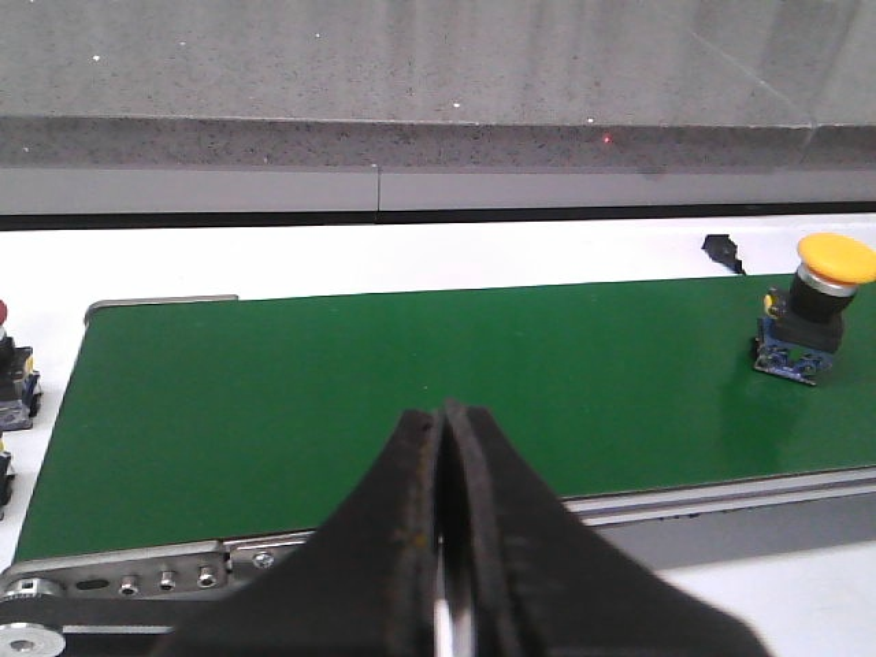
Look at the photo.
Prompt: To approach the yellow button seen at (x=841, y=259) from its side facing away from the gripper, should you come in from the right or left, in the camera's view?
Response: right

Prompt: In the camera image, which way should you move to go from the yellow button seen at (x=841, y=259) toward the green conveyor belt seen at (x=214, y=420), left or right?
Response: left

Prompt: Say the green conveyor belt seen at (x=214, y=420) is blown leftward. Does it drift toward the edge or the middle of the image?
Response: the edge

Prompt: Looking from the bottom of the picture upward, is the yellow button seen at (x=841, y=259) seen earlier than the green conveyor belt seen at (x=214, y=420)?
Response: no

